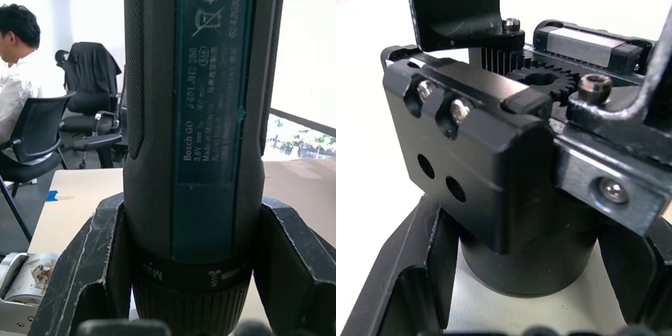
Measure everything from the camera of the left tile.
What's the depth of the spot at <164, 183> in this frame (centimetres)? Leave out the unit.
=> 6.5
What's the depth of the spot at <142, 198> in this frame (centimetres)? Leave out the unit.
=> 6.9
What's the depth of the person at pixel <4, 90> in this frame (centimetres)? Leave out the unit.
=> 138.2
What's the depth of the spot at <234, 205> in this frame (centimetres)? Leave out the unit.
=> 6.8
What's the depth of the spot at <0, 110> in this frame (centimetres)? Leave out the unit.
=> 139.1
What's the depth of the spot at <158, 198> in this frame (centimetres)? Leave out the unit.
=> 6.6
